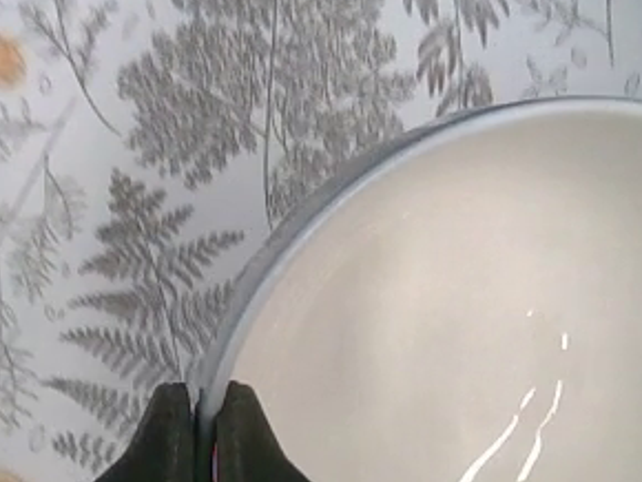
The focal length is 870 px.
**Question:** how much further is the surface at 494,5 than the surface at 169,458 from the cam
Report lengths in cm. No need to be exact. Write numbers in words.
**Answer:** Twenty-two centimetres.

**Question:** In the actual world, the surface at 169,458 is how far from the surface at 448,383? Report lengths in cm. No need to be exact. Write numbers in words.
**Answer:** Nine centimetres.

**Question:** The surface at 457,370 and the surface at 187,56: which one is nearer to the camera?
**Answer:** The surface at 457,370.

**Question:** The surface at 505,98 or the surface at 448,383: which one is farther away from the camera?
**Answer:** The surface at 505,98.

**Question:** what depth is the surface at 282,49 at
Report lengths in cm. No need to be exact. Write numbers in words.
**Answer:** Thirty-three centimetres.

